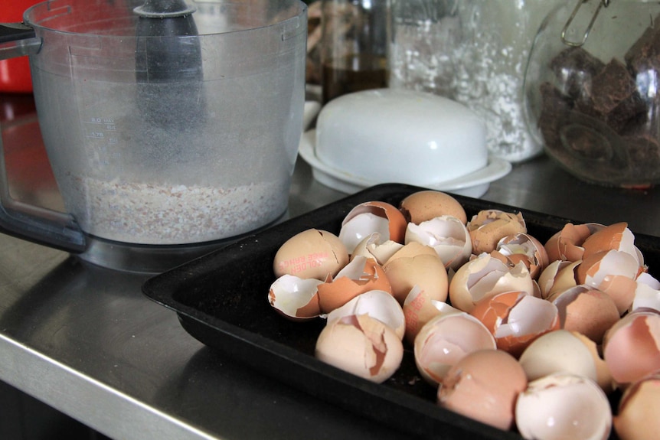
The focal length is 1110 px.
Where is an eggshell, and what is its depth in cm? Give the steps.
Location: (484, 387)
Edges: (438, 392), (526, 382)
Span in the image = √((526 − 438)² + (392 − 382)²) = 89 px
Real span ≈ 4.4 cm
Distance from the camera = focal length × real span ÷ span in the image = 1110 × 4.4 ÷ 89 = 54.9 cm
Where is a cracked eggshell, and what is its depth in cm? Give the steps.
Location: (565, 357)
Edges: (523, 351), (606, 366)
Span in the image = √((606 − 523)² + (366 − 351)²) = 84 px
Real span ≈ 4.3 cm
Distance from the camera = focal length × real span ÷ span in the image = 1110 × 4.3 ÷ 84 = 56.8 cm
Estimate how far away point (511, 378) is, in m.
0.55
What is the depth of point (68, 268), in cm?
75.3
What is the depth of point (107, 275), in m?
0.74
